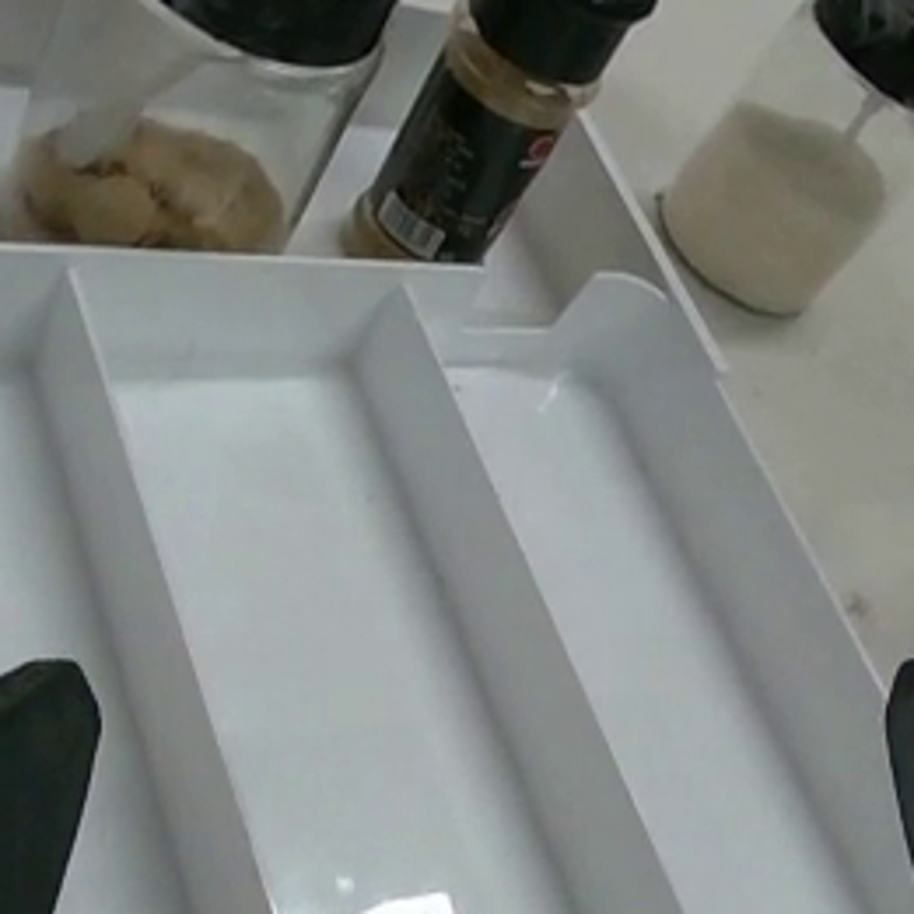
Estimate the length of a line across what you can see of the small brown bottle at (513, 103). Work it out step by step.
True size ≈ 3.5 cm
Edges: (435, 64), (563, 128)
Apparent size = sqrt((563 - 435)^2 + (128 - 64)^2) = 143 px
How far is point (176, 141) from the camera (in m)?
0.281
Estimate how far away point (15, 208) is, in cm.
31.3
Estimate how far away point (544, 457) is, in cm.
36.4
